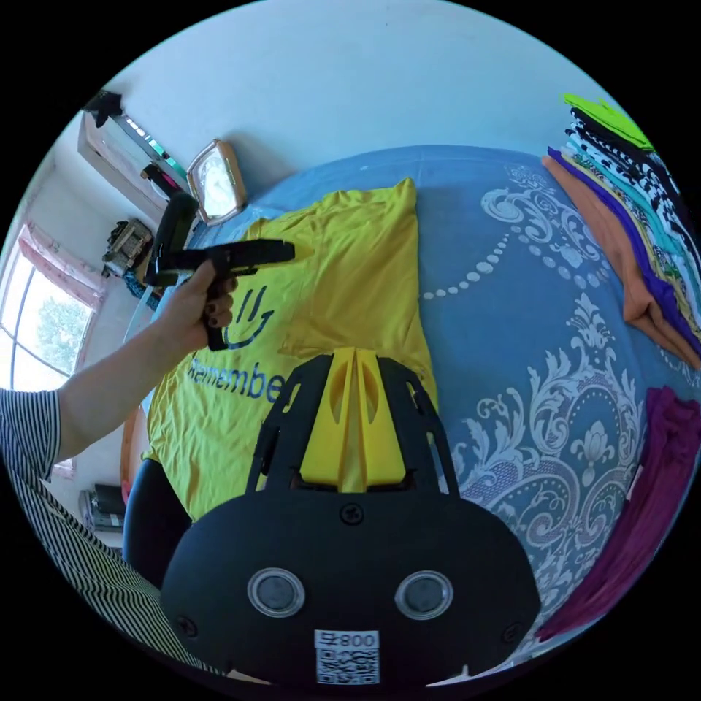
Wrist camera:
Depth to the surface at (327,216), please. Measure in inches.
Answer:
Estimated at 18.6 in.
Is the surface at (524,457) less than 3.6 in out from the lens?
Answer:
No
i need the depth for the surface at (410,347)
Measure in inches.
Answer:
It's 10.5 in away.
